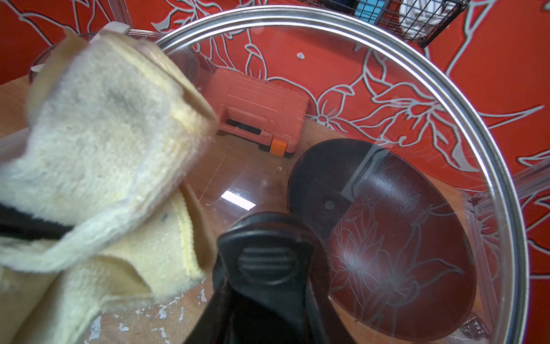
What distance separates pixel [453, 53] from the camera?
(a) 110.8cm
(b) 63.9cm
(c) 36.8cm
(d) 21.2cm
c
What's the camera depth reading for the pot lid at pixel [371, 98]?
(a) 48.4cm
(b) 32.6cm
(c) 14.8cm
(d) 22.0cm
a
Between pixel [453, 53] and the pot lid at pixel [371, 98], how far is it?
(a) 27.2cm
(b) 9.0cm
(c) 15.6cm
(d) 5.2cm
c
Give the depth of pixel [101, 152] relative to the camera.
(a) 4.0cm
(b) 8.4cm
b
Pixel [174, 144] vs pixel [219, 189], which is nearer the lens?
(a) pixel [174, 144]
(b) pixel [219, 189]
a
Which object has the greater depth, pixel [171, 328] or pixel [323, 146]?
(a) pixel [171, 328]
(b) pixel [323, 146]
b
How far is pixel [49, 185] from where the picture was taken?
(a) 8.0cm
(b) 12.3cm
(c) 5.3cm
(d) 3.4cm
a
Taking depth into account, what's the distance between pixel [49, 185] and pixel [323, 146]?
(a) 9.3cm
(b) 78.0cm
(c) 38.4cm
(d) 18.9cm
c
